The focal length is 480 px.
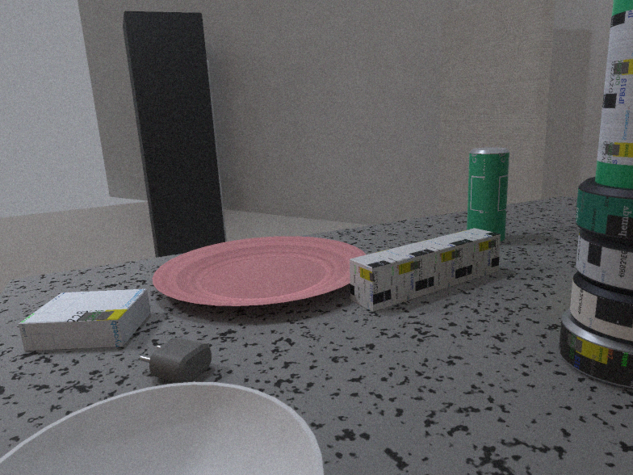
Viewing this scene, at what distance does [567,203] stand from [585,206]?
0.660 meters

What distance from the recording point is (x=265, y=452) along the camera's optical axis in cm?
26.0

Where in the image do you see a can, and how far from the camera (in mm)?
[488,189], 663 mm

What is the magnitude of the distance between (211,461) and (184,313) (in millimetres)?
250

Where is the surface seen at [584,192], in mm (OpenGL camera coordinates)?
(187, 31, -336)

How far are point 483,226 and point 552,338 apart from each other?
287 millimetres

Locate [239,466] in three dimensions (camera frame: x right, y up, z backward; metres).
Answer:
(-0.042, -0.126, -0.263)

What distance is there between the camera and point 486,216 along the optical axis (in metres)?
0.673

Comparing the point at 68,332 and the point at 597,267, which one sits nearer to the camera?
the point at 597,267

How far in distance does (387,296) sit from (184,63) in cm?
141.1

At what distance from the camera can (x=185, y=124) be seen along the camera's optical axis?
1672mm

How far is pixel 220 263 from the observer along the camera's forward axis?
25.41 inches

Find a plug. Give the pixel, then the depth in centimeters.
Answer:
(179, 360), 36.3 centimeters

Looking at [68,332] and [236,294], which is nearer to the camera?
[68,332]

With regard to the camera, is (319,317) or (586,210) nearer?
(586,210)

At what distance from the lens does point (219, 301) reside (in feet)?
1.615

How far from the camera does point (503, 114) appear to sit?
7.309 ft

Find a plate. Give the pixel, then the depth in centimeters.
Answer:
[257, 271], 61.4 centimeters

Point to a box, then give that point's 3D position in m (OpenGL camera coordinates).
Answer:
(422, 267), at (0.112, -0.032, -0.508)

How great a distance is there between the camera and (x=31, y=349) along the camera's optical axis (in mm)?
437

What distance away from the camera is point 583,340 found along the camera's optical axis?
347mm
